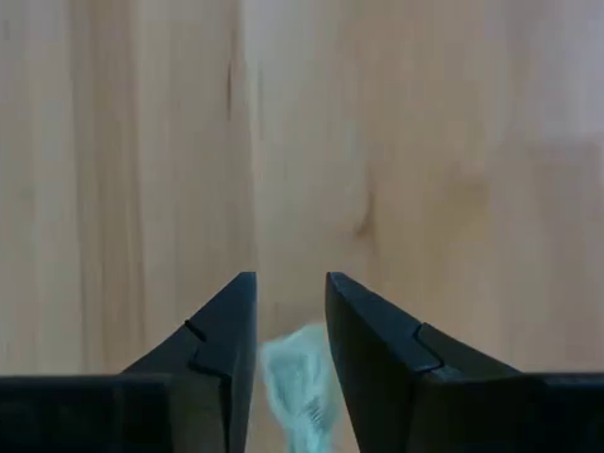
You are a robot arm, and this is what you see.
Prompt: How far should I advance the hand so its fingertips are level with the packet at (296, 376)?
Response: about 1.9 cm

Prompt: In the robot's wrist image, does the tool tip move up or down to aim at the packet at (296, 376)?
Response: down

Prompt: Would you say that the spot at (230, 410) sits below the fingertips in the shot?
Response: yes

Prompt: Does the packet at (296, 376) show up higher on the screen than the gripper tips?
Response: no

